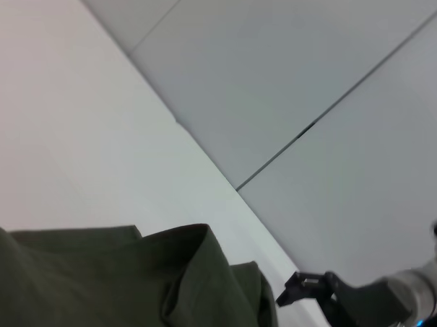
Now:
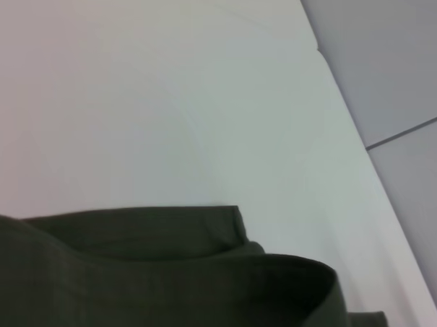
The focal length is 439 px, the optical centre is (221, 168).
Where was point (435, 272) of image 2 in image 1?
[316, 272]
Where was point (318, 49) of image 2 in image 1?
[176, 121]
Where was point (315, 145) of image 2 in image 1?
[190, 186]
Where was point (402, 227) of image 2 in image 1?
[281, 244]
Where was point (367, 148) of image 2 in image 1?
[237, 188]
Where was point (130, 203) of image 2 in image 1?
[47, 224]
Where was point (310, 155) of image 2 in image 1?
[188, 193]
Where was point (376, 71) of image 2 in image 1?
[225, 128]
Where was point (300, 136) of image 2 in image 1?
[175, 180]
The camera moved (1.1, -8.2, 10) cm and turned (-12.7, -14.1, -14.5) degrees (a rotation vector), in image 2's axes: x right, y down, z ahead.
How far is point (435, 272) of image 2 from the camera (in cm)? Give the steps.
Same point in image 1: (316, 272)
Lens distortion: small
Without the rotation = (316, 272) rotated by (12.7, 14.1, 14.5) degrees = (412, 213)
Shift in y = 213 - 272 = -59 px
Pixels from centre = 213 - 168 = 45 px
Depth = (focal length * move down - pixels from centre * move ahead) / shift = (439 * (-8.2) - 45 * 10) / (-59) = (-3599.8 - 450) / (-59) = -4049.8 / (-59) = 68.6 cm
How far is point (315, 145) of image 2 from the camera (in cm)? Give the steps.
Same point in image 1: (190, 186)
Lens distortion: small
Without the rotation = (190, 186) rotated by (12.7, 14.1, 14.5) degrees = (308, 93)
Shift in y = 93 - 145 = -52 px
Pixels from centre = 93 - 168 = -75 px
Depth = (focal length * move down - pixels from centre * move ahead) / shift = (439 * (-8.2) - (-75) * 10) / (-52) = (-3599.8 - (-750)) / (-52) = -2849.8 / (-52) = 54.8 cm
